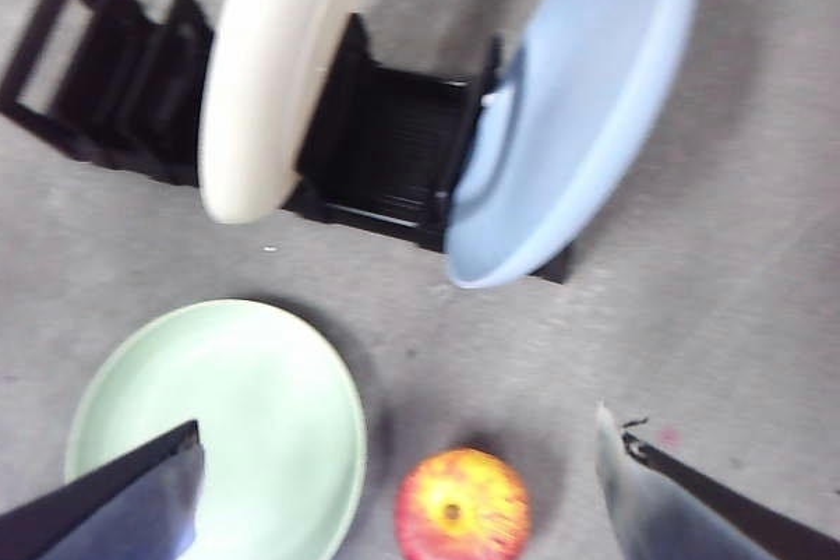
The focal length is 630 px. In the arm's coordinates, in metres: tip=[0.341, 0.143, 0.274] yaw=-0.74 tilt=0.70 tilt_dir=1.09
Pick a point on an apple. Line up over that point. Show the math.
Apple: at (462, 517)
Going straight down, the gripper lands at: (479, 481)
Offset right in the picture ≈ -0.009 m
Offset up in the picture ≈ -0.018 m
Picture right, in the arm's axes = (cos(yaw), sin(yaw)) = (cos(-0.74), sin(-0.74)) = (0.738, -0.674)
Picture up, in the arm's axes = (-sin(yaw), cos(yaw)) = (0.674, 0.738)
Move = offset right × picture right + offset up × picture up = -0.009 × (0.738, -0.674) + (-0.018) × (0.674, 0.738) = (-0.019, -0.007) m
New position = tip + move = (0.341, 0.143) + (-0.019, -0.007) = (0.322, 0.136) m
Distance to move = √((-0.019)² + (-0.007)²) = 0.02025 m
Lined up before the move (within 0.02 m)? 0.02025 ≥ 0.02, so no
